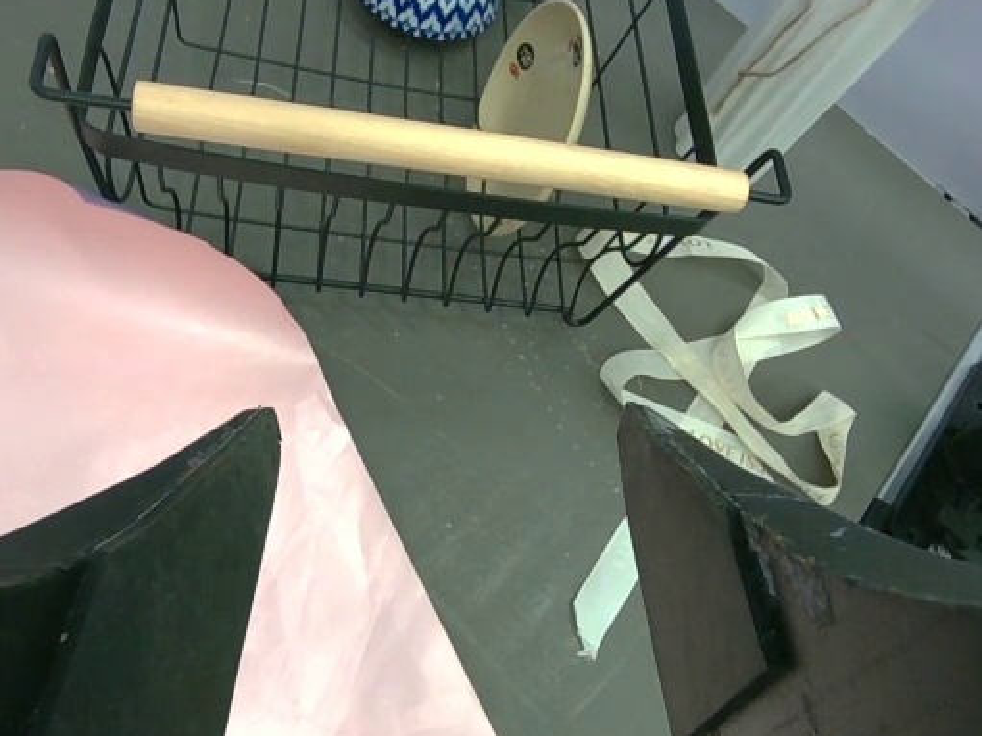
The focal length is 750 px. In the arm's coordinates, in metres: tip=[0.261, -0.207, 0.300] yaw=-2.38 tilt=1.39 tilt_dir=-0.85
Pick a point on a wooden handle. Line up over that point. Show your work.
Wooden handle: pixel (181, 112)
Going straight down, the gripper lands at: (322, 626)
Error right in the picture ≈ -0.081 m
Error up in the picture ≈ 0.143 m
Picture right, in the arm's axes = (cos(yaw), sin(yaw)) = (cos(-2.38), sin(-2.38)) = (-0.724, -0.690)
Picture up, in the arm's axes = (-sin(yaw), cos(yaw)) = (0.690, -0.724)
Move = error right × picture right + error up × picture up = -0.081 × (-0.724, -0.690) + 0.143 × (0.690, -0.724) = (0.157, -0.048) m
Target = tip + move = (0.261, -0.207) + (0.157, -0.048) = (0.418, -0.255) m
Length of the move = √(0.157² + (-0.048)²) = 0.164 m
Lined up before moving (within 0.02 m)? 0.164 ≥ 0.02, so no
